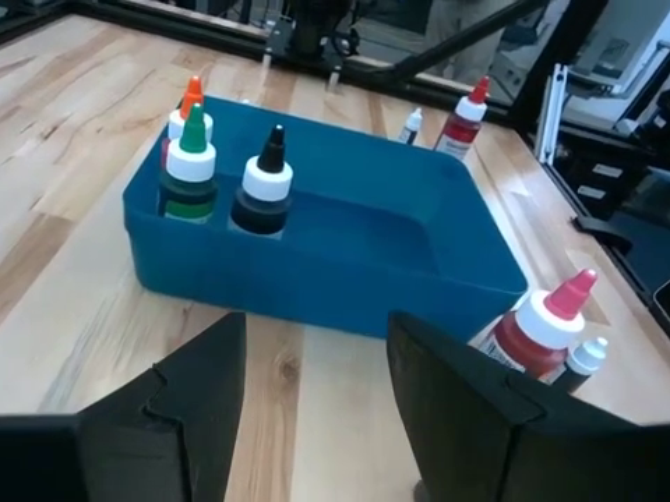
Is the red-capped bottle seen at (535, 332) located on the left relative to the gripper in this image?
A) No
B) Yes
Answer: A
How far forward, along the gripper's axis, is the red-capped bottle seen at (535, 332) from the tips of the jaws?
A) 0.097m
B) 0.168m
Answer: A
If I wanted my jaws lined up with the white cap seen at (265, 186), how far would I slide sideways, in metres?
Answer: left 0.018m
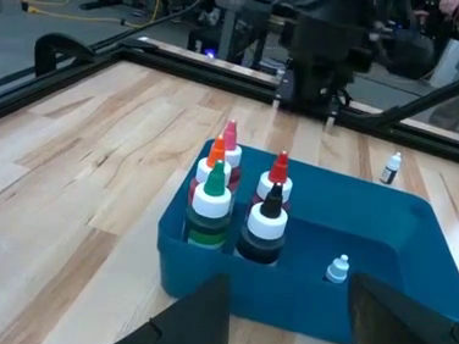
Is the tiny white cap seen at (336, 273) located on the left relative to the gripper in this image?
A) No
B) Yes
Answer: A
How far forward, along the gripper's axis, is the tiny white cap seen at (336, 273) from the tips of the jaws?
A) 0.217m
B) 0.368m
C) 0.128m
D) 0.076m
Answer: A
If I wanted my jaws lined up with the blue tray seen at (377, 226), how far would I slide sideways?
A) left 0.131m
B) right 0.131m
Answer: B
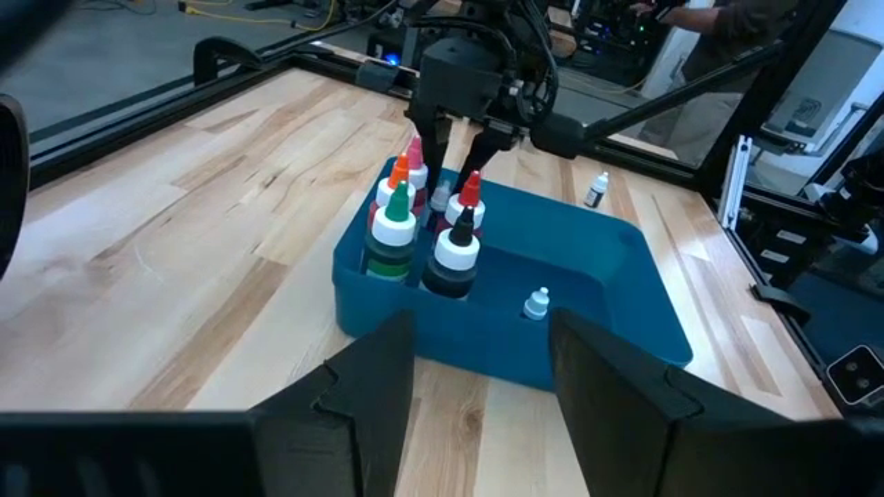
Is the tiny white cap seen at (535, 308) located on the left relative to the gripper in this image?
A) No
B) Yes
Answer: A
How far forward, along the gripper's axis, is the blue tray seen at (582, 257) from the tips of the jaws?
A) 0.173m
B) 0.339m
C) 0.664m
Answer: B
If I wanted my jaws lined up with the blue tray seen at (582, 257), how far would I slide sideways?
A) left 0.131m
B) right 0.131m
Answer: B
